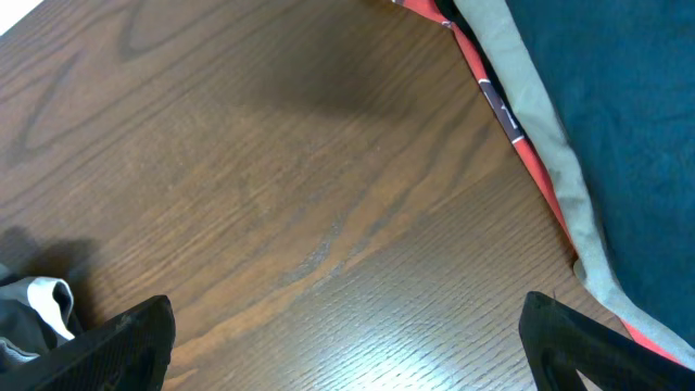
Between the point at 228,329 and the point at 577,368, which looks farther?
the point at 228,329

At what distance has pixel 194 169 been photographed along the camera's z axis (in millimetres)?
283

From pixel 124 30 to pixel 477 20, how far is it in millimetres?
286

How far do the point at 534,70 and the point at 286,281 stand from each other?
0.712 feet

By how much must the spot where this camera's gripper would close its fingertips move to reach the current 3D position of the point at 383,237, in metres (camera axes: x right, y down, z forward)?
(0.029, -0.003, 0.162)

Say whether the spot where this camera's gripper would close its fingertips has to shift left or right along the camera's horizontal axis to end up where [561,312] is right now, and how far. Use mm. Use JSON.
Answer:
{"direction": "right", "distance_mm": 49}

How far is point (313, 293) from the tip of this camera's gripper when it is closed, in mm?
174

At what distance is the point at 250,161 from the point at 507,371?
9.42 inches

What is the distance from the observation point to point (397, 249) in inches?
10.02

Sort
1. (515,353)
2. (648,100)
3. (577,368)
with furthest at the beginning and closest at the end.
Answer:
1. (515,353)
2. (648,100)
3. (577,368)

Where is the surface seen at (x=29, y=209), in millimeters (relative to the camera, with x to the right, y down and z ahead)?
(-275, 13, 305)

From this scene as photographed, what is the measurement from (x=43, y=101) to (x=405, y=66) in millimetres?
315

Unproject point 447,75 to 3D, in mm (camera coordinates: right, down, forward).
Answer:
(75, -86, 256)

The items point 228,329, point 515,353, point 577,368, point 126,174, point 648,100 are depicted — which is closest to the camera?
point 577,368

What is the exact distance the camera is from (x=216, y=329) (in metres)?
0.273

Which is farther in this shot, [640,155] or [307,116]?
[307,116]

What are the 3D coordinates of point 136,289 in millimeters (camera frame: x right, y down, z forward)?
(-170, 78, 285)

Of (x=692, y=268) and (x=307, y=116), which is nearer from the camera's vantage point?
(x=692, y=268)

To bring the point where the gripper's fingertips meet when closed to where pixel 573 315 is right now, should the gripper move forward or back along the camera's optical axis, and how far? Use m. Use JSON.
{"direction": "back", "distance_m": 0.017}

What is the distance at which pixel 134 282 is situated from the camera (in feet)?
0.938

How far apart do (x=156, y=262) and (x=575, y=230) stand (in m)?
0.303

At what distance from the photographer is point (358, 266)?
25.8 cm

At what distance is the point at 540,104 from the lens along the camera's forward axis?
207 mm

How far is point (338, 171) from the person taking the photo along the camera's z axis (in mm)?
265

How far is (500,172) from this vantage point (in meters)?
0.247

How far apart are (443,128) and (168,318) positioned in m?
0.215

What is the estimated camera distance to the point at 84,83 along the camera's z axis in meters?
0.303
